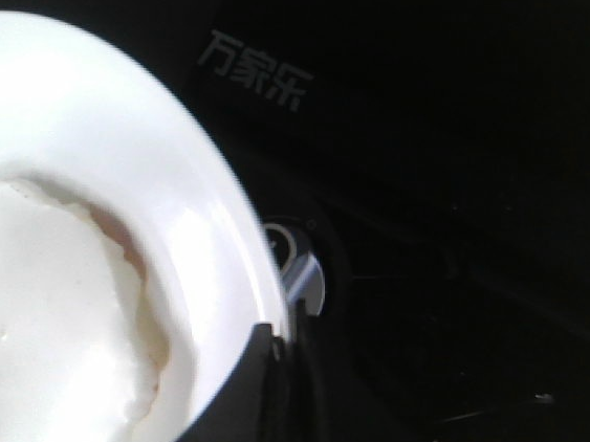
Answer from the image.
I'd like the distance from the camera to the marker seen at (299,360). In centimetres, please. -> I can't find the marker in this picture.
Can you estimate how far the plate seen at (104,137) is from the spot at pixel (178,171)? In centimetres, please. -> About 2.3 cm
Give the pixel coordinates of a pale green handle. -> I'd need a view that shows the pale green handle, and this one doesn't.
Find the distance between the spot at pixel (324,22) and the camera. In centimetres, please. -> About 18.9 cm
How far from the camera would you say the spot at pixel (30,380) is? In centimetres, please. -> About 13.0 cm
